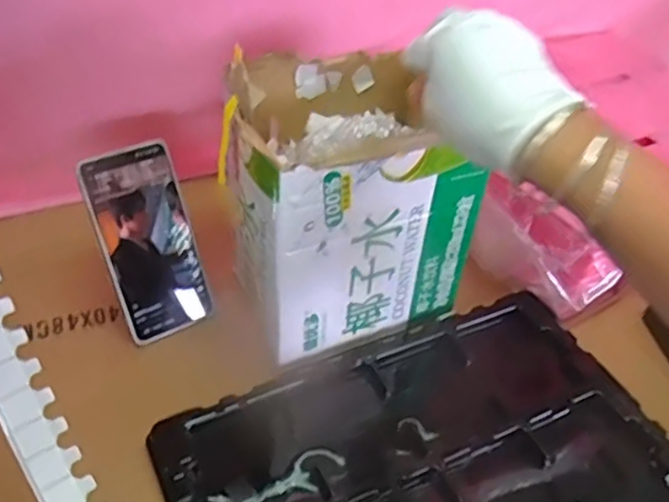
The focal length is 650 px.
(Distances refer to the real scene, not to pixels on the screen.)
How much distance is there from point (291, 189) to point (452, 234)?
170mm

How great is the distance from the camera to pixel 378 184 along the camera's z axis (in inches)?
18.51

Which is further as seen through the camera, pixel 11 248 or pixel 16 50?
pixel 16 50

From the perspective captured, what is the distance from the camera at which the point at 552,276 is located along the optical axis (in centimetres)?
58.3

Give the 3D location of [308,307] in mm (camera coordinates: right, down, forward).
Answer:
(-20, 44, 519)

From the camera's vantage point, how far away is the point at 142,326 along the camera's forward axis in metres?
0.566

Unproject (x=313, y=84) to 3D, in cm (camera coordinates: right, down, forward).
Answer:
(-1.8, -14.0, 55.1)

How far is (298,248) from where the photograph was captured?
47.4 centimetres

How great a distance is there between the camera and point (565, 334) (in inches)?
23.27

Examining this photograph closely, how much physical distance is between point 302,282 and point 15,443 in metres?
0.219

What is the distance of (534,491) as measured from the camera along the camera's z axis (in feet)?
1.957

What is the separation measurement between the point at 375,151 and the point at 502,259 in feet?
0.769

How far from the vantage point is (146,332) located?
0.568 meters

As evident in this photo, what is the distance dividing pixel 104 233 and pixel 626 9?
0.773 metres

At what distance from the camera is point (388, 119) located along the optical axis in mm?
601

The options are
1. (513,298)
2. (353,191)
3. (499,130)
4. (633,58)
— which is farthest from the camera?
(633,58)

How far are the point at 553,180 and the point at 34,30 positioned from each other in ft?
1.939

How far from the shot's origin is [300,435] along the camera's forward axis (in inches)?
27.22

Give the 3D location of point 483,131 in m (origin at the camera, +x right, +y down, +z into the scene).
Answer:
(0.083, -0.067, 0.367)

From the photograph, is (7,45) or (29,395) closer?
(29,395)

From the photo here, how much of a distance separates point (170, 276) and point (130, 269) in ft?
0.118

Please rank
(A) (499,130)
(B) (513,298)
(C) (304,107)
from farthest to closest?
1. (B) (513,298)
2. (C) (304,107)
3. (A) (499,130)

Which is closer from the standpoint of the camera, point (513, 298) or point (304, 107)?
point (304, 107)
